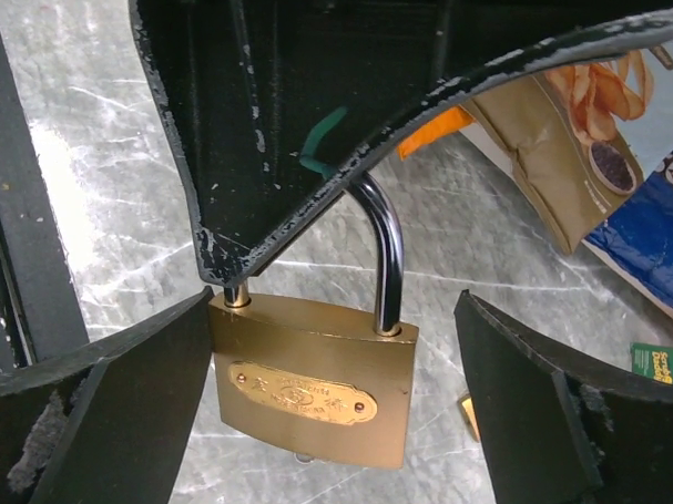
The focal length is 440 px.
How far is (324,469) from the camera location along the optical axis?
323 mm

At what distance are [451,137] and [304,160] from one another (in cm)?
30.8

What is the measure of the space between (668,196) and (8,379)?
0.460 meters

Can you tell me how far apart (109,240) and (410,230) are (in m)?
0.223

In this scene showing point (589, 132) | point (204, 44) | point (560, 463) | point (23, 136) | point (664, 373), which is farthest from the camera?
point (664, 373)

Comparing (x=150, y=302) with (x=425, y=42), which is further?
(x=150, y=302)

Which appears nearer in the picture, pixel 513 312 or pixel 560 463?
pixel 560 463

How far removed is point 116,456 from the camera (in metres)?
0.089

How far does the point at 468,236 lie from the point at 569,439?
0.316 m

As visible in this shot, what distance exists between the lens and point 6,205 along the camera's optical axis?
28.3 centimetres

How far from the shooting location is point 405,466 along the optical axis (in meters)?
0.341

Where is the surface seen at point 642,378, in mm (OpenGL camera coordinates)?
(56, -23, -77)

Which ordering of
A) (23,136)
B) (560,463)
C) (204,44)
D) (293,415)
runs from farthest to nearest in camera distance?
1. (23,136)
2. (293,415)
3. (204,44)
4. (560,463)

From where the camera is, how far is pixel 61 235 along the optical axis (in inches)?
11.31

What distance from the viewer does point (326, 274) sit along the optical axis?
0.336m

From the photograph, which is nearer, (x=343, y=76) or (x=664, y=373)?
(x=343, y=76)

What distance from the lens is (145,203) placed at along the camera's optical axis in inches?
11.95

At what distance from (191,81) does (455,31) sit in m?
0.059

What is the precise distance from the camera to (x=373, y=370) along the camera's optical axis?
124 millimetres

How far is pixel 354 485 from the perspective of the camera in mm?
329

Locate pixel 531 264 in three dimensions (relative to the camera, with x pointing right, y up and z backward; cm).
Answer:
(17.8, -1.1, -39.2)

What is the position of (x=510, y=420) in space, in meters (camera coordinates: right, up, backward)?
(0.039, -0.038, -0.097)

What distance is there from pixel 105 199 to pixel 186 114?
228mm
